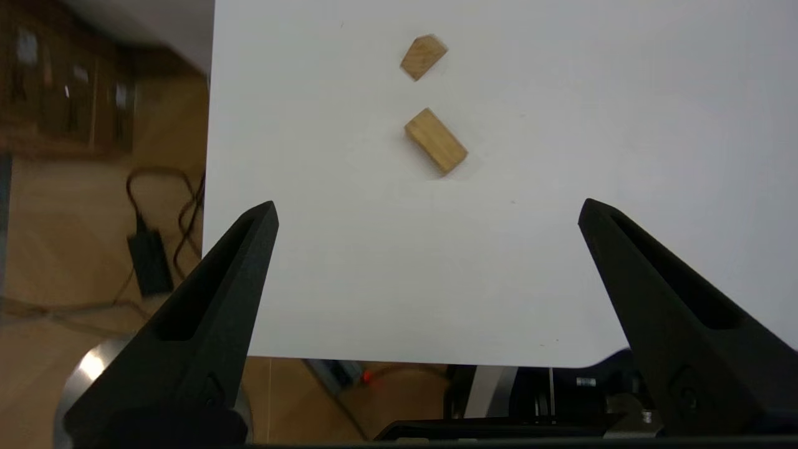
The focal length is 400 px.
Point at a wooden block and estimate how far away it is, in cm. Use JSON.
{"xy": [425, 128], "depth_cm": 38.3}
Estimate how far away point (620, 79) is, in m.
0.41
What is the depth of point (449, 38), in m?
0.42
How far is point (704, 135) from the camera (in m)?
0.41
